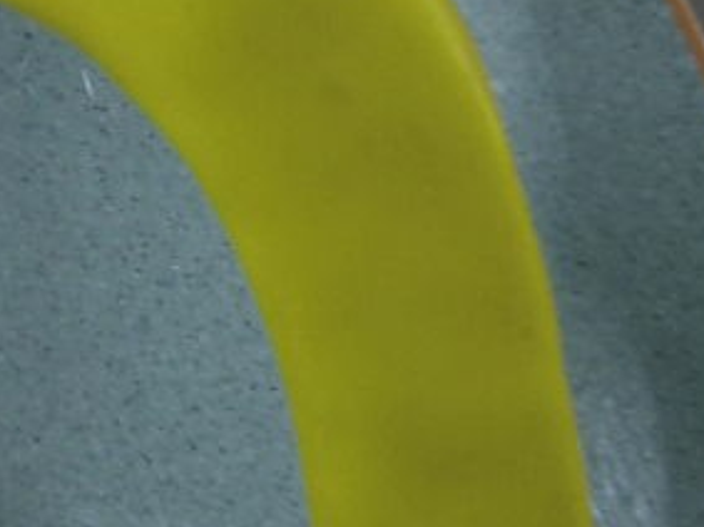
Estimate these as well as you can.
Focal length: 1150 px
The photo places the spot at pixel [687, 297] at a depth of twenty-six centimetres.
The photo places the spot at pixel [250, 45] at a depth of twelve centimetres.
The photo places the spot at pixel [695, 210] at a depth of twenty-six centimetres.
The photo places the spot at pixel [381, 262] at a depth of thirteen centimetres.
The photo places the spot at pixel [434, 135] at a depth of twelve centimetres.
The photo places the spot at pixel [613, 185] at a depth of twenty-six centimetres.
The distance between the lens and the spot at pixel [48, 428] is twenty-four centimetres.
